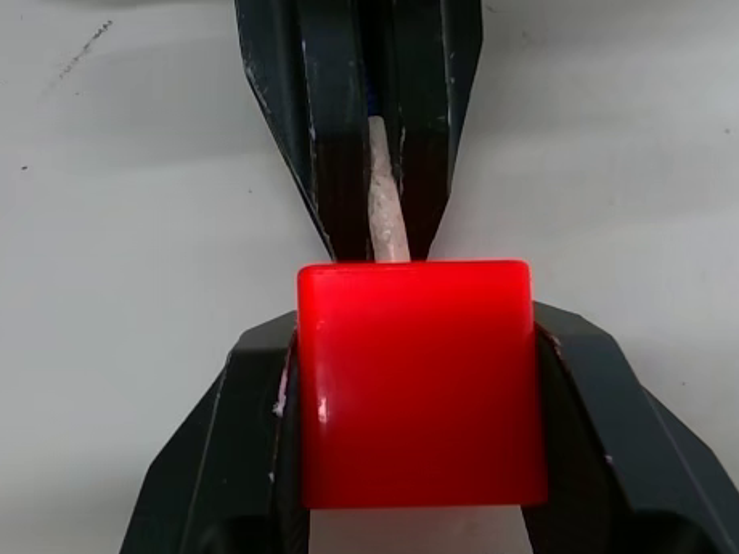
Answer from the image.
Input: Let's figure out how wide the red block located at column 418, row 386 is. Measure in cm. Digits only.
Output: 2.8
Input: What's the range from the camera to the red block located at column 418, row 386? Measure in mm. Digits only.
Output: 76
